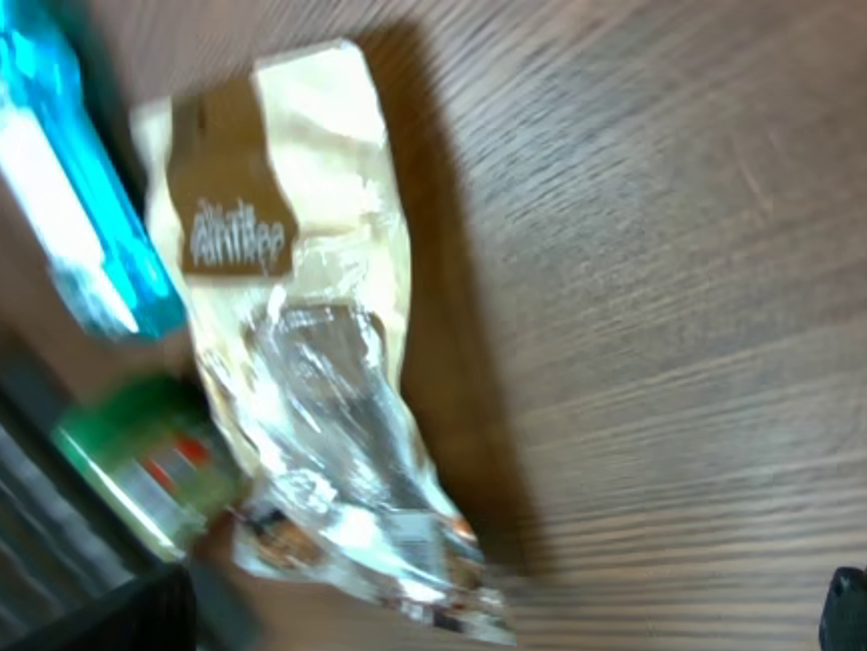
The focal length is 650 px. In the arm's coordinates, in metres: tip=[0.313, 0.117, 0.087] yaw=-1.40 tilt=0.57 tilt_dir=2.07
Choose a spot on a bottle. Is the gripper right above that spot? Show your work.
Bottle: pixel (3, 59)
Going straight down, the gripper lands at: (716, 306)
Offset right in the image ≈ -0.272 m
Offset up in the image ≈ 0.038 m
Image right, in the arm's axes = (cos(yaw), sin(yaw)) = (cos(-1.40), sin(-1.40)) = (0.170, -0.985)
Image up, in the arm's axes = (-sin(yaw), cos(yaw)) = (0.985, 0.170)
Move = offset right × image right + offset up × image up = -0.272 × (0.170, -0.985) + 0.038 × (0.985, 0.170) = (-0.009, 0.274) m
Target = tip + move = (0.313, 0.117) + (-0.009, 0.274) = (0.304, 0.391) m
Distance to move = √((-0.009)² + 0.274²) = 0.274 m
Lined up (within 0.02 m)? 0.274 ≥ 0.02, so no
